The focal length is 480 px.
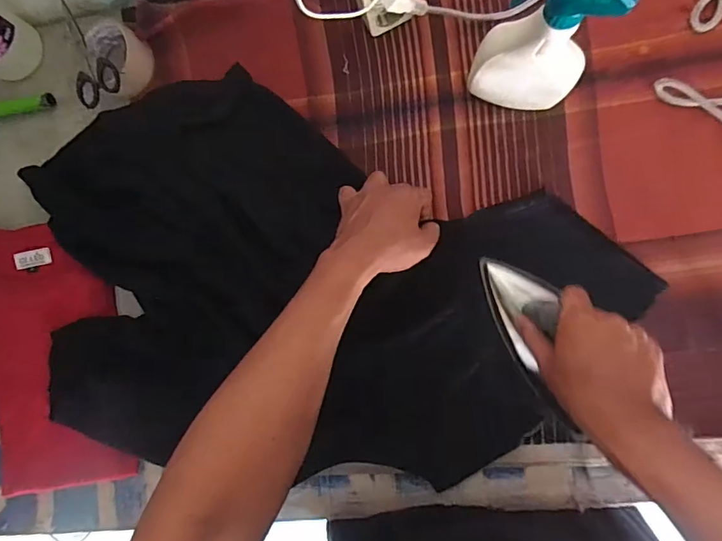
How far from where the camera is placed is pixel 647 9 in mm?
552

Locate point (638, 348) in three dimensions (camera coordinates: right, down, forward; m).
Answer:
(0.226, 0.062, 0.435)

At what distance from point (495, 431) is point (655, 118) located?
384 mm

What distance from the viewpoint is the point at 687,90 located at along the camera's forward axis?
53.8cm

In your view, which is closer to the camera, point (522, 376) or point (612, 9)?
point (612, 9)

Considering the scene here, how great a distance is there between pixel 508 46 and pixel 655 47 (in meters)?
0.210

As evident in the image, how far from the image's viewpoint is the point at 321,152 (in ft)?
1.872

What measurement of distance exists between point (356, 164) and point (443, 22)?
0.197 metres

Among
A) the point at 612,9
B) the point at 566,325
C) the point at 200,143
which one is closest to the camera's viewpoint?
the point at 612,9

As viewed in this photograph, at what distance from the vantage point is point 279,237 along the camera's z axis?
55.7 centimetres

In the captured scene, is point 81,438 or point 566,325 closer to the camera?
point 566,325

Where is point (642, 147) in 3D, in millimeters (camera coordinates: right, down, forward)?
(305, -138, 557)

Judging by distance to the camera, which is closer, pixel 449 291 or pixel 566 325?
pixel 566 325

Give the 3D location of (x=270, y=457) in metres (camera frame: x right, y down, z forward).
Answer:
(-0.068, 0.135, 0.361)

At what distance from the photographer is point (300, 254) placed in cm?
56.4

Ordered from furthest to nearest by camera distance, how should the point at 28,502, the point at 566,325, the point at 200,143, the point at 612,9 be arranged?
the point at 28,502 → the point at 200,143 → the point at 566,325 → the point at 612,9

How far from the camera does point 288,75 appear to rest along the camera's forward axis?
0.570 metres

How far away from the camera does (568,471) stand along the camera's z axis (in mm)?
562

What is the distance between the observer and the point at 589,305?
1.500 ft

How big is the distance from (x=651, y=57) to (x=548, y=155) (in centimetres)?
15.0

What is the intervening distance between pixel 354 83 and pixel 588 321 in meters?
0.362

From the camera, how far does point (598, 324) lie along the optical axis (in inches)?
17.30

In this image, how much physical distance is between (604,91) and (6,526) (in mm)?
884
